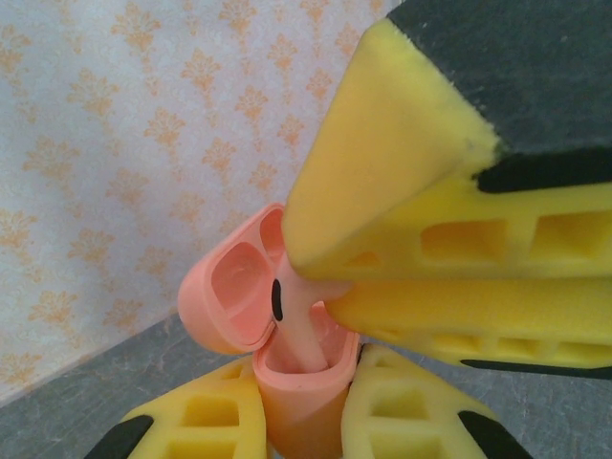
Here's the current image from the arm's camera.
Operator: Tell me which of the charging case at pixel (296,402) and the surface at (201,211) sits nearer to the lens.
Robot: When the charging case at pixel (296,402) and the surface at (201,211) are compared by distance to the camera, the closer is the charging case at pixel (296,402).
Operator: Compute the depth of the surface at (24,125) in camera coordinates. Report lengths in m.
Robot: The range from the camera to the surface at (24,125) is 0.417 m.
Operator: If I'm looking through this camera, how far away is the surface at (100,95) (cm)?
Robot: The surface at (100,95) is at a depth of 45.5 cm.
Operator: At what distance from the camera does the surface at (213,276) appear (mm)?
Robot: Measured from the camera, the surface at (213,276) is 74 mm away.
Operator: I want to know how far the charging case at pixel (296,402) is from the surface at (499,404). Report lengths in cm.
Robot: The actual distance between the charging case at pixel (296,402) and the surface at (499,404) is close to 46.2 cm.
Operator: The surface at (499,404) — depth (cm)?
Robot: The surface at (499,404) has a depth from the camera of 43.3 cm.
